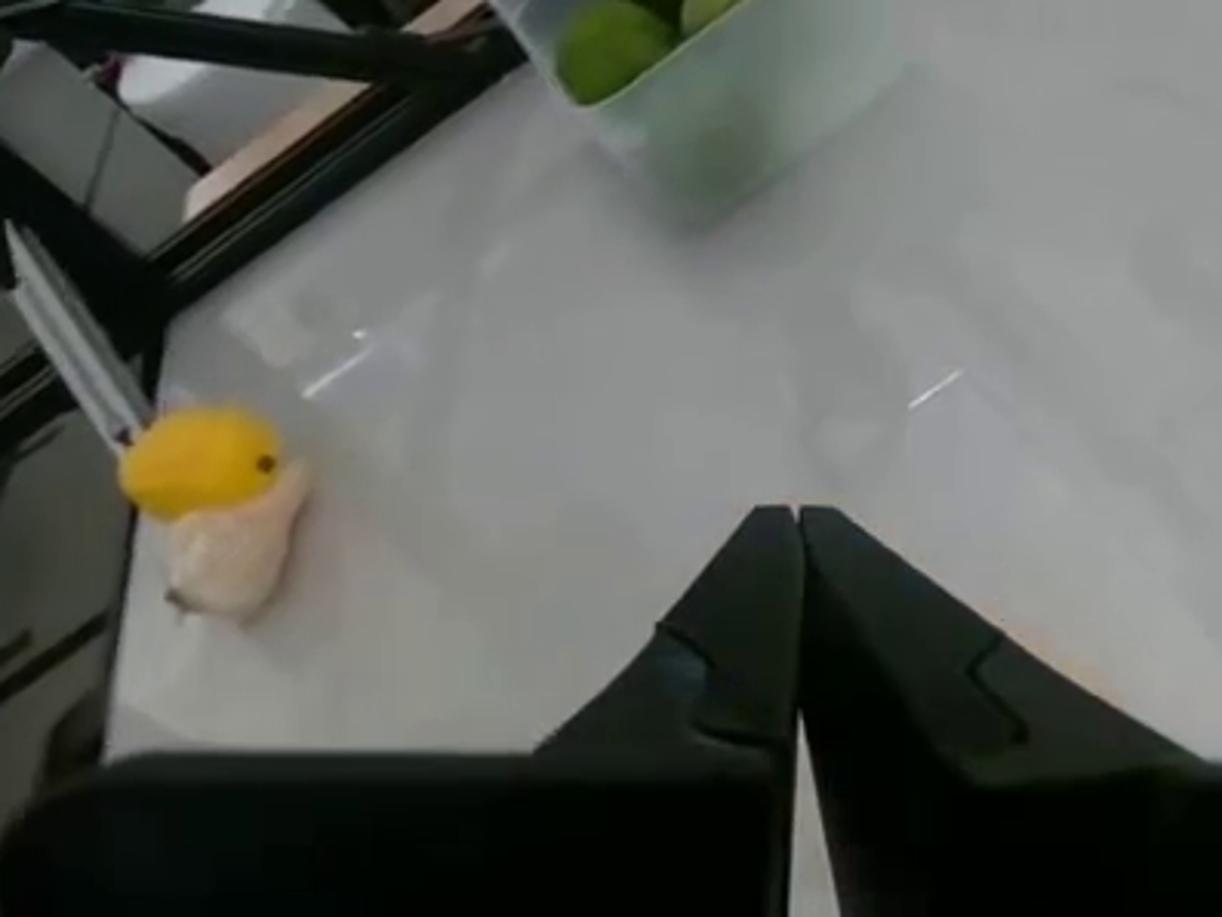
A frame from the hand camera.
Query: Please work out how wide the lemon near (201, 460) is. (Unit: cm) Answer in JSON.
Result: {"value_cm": 5.6}
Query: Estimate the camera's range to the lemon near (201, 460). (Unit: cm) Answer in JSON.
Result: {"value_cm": 36.5}
